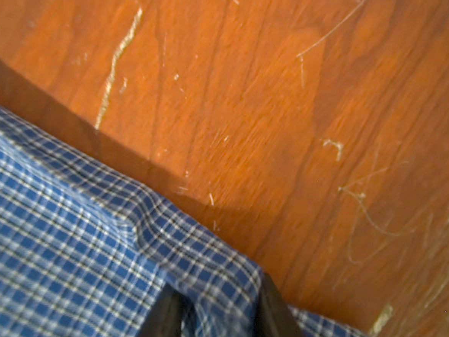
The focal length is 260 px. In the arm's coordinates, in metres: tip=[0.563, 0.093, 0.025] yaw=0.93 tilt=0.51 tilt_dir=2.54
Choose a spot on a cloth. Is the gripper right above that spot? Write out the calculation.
Cloth: pixel (26, 251)
Where the gripper would land: (220, 289)
Gap right in the image ≈ -0.072 m
Gap up in the image ≈ 0.013 m
Image right, in the arm's axes = (cos(yaw), sin(yaw)) = (cos(0.93), sin(0.93)) = (0.598, 0.802)
Image up, in the arm's axes = (-sin(yaw), cos(yaw)) = (-0.802, 0.598)
Move = gap right × image right + gap up × image up = -0.072 × (0.598, 0.802) + 0.013 × (-0.802, 0.598) = (-0.053, -0.050) m
New position = tip + move = (0.563, 0.093) + (-0.053, -0.050) = (0.510, 0.043) m
Length of the move = √((-0.053)² + (-0.050)²) = 0.073 m
Lined up (within 0.02 m)? 0.073 ≥ 0.02, so no
